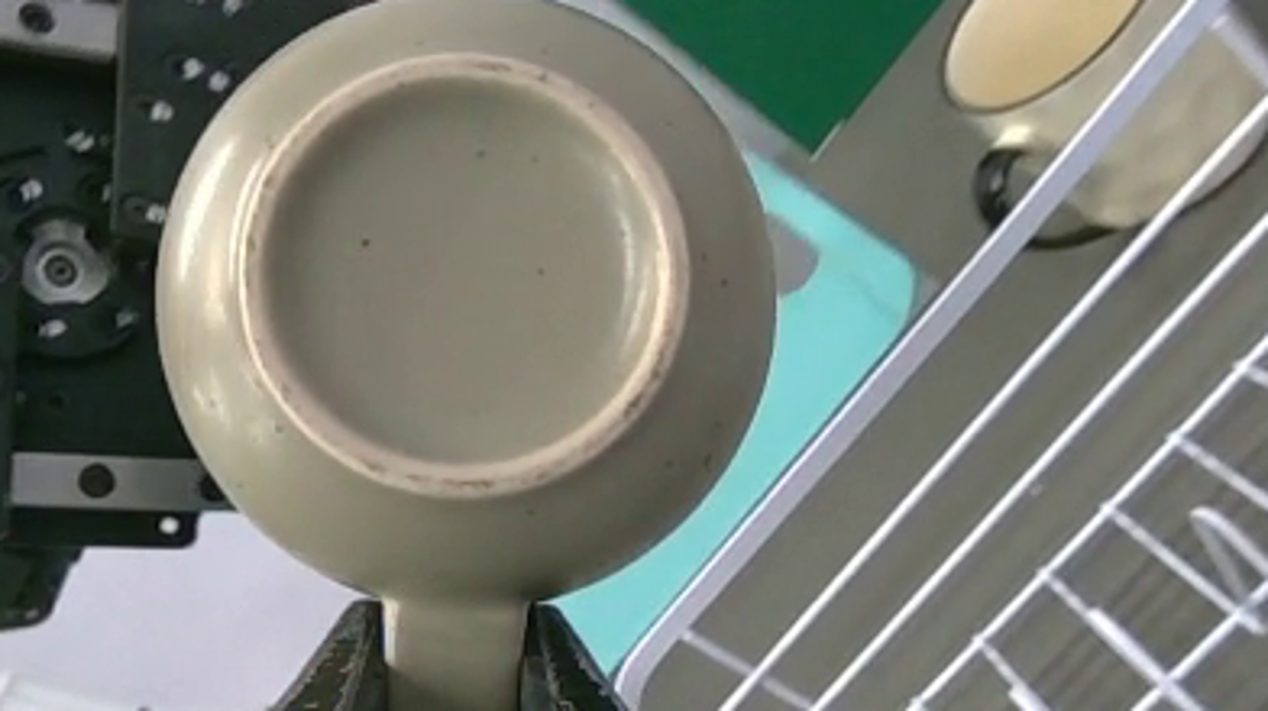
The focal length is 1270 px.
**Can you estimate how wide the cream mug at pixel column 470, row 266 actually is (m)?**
0.057

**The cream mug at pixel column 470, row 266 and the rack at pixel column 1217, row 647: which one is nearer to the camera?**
cream mug

